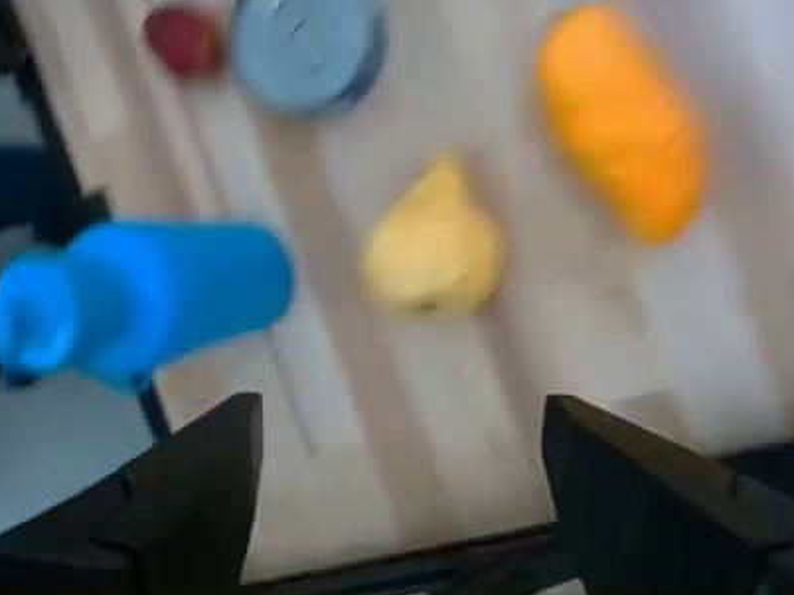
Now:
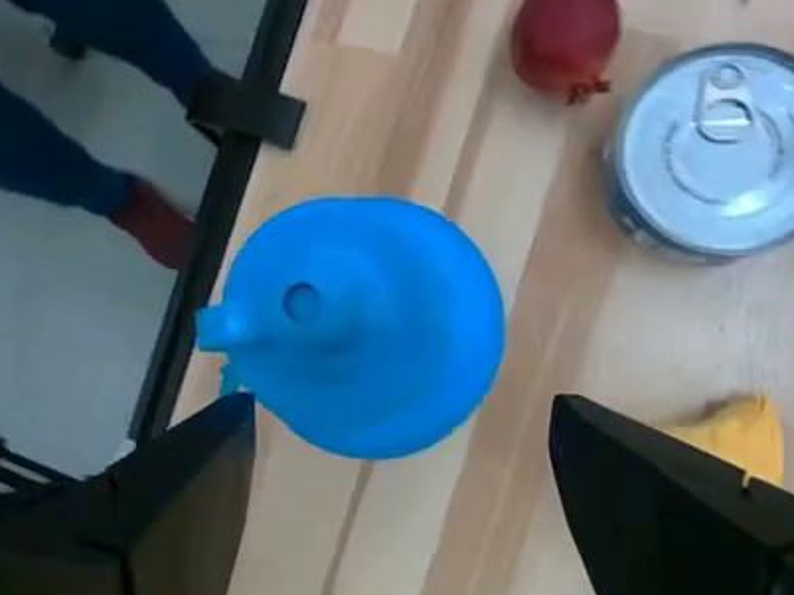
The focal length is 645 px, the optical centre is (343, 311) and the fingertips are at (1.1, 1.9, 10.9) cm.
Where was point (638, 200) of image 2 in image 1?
[282, 98]
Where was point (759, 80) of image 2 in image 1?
out of view
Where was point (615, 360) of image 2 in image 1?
[358, 193]
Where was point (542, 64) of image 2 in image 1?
[188, 65]
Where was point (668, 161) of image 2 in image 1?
[284, 64]
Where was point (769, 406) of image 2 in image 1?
[443, 153]
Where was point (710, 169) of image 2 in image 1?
[305, 48]
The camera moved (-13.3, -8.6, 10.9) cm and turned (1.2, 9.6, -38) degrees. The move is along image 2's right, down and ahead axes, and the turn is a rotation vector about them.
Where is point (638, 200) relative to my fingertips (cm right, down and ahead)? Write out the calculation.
Same point in image 1: (282, 98)
Lens distortion: small
With the camera's turn undone = (282, 98) rotated by (-1.2, -9.6, 38) degrees = (322, 83)
Shift in x = 322 − 638 = -316 px
Pixels from centre = 322 − 343 = -21 px
Depth = (focal length × move right − pixels from centre × move ahead) ÷ shift = (645 × (-13.3) − (-21) × 10.9) ÷ (-316) = (-8578.5 − (-228.9)) ÷ (-316) = -8349.6 ÷ (-316) = 26.4 cm
Right of the camera = (x − centre x) × depth ÷ focal length = (638 − 343) × 26.4 ÷ 645 = 12.1 cm
Down from the camera = (y − centre y) × depth ÷ focal length = (200 − 311) × 26.4 ÷ 645 = -4.5 cm
From the fingertips = (right, down, depth) − fingertips = (12.1, -4.5, 26.4) − (1.1, 1.9, 10.9) = (11.0, -6.4, 15.5) cm
Between the fingers? no
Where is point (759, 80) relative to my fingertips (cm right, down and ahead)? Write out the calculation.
Same point in image 1: out of view, so can't triangulate
Estimated depth ≈ 25.2 cm
Right of the camera ≈ 16.5 cm
Down from the camera ≈ -9.2 cm
From the fingertips = (right, down, depth) − fingertips = (16.5, -9.2, 25.2) − (1.1, 1.9, 10.9) = (15.4, -11.1, 14.3) cm
Between the fingers? no
